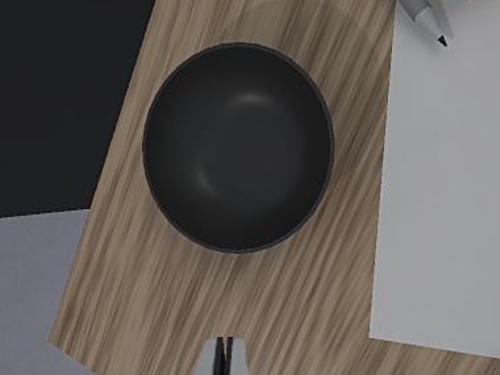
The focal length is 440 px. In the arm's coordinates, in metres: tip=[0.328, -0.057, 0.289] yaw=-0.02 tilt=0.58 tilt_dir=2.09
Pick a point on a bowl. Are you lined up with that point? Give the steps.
Bowl: pixel (238, 148)
Going straight down, the gripper lands at: (361, 224)
Gap right in the image ≈ -0.098 m
Gap up in the image ≈ 0.062 m
Image right, in the arm's axes = (cos(yaw), sin(yaw)) = (cos(-0.02), sin(-0.02)) = (1.000, -0.020)
Image up, in the arm's axes = (-sin(yaw), cos(yaw)) = (0.020, 1.000)
Move = gap right · image right + gap up · image up = -0.098 · (1.000, -0.020) + 0.062 · (0.020, 1.000) = (-0.097, 0.064) m
Target = tip + move = (0.328, -0.057) + (-0.097, 0.064) = (0.231, 0.007) m
Length of the move = √((-0.097)² + 0.064²) = 0.116 m
Lined up (within 0.02 m)? 0.116 ≥ 0.02, so no
